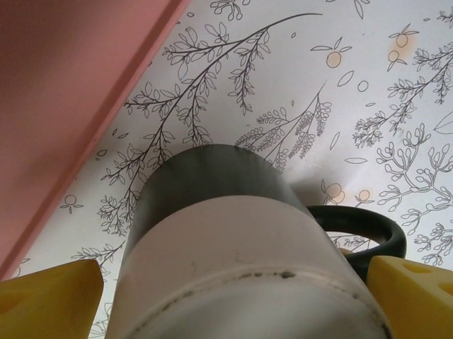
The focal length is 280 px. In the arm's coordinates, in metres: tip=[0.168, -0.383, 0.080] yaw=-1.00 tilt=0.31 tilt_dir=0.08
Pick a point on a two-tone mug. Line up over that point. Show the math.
Two-tone mug: at (226, 247)
Spot straight below the gripper: (216, 212)
Offset right in the picture ≈ -0.007 m, after correcting for the viewing angle (in raw pixels, the point is right of the landing spot)
Offset up in the picture ≈ 0.023 m, after correcting for the viewing angle (in raw pixels, the point is below the landing spot)
Picture right, in the arm's axes = (cos(yaw), sin(yaw)) = (cos(-1.00), sin(-1.00)) = (0.540, -0.841)
Picture up, in the arm's axes = (-sin(yaw), cos(yaw)) = (0.841, 0.540)
Move = offset right * picture right + offset up * picture up = -0.007 * (0.540, -0.841) + 0.023 * (0.841, 0.540) = (0.016, 0.018) m
Target = tip + move = (0.168, -0.383) + (0.016, 0.018) = (0.184, -0.365) m
Length of the move = sqrt(0.016^2 + 0.018^2) = 0.024 m
Lined up before the move (within 0.02 m)? 0.024 >= 0.02, so no
